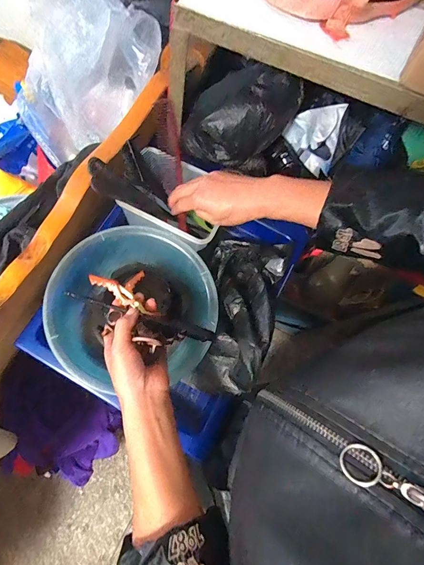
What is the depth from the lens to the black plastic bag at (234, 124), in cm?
50.6
